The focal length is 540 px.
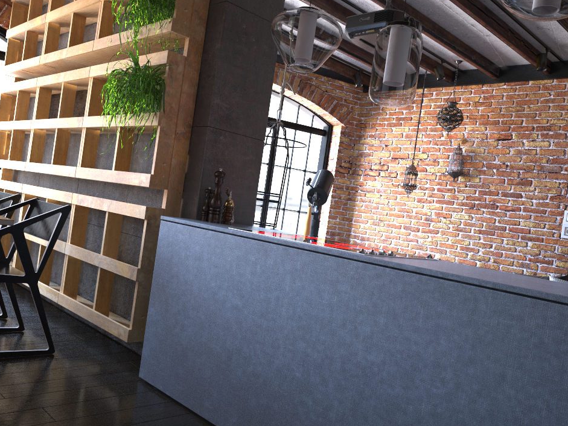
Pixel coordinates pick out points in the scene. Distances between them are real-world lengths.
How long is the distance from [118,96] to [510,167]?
13.0ft

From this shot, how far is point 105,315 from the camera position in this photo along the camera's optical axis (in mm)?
3206

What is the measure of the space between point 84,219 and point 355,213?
381 centimetres

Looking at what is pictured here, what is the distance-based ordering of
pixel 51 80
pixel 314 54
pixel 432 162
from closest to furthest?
pixel 314 54 < pixel 51 80 < pixel 432 162

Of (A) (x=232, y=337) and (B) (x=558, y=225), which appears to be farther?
(B) (x=558, y=225)

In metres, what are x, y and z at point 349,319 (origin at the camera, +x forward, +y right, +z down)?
(1.81, 0.22, 0.36)

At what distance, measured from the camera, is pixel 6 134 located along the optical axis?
490 cm

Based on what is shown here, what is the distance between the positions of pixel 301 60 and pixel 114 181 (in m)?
1.30

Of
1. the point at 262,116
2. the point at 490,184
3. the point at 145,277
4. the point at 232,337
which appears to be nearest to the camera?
the point at 232,337

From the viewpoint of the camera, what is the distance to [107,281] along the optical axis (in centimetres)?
319

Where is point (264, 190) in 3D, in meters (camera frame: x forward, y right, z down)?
(6.55, -0.24, -0.27)

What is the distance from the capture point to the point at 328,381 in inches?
72.6

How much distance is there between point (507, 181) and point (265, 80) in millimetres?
3266

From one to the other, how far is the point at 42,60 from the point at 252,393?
3.24 m

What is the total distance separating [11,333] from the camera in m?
3.19

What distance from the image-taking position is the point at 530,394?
1.37 m

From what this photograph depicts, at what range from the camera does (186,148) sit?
116 inches

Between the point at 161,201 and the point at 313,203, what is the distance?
248 cm

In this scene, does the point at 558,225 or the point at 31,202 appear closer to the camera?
the point at 31,202

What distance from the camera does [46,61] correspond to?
4.06m

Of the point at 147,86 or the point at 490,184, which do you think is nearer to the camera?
the point at 147,86

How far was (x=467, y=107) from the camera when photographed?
5.72 meters

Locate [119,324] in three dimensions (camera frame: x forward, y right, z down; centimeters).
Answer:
(290, -89, 61)
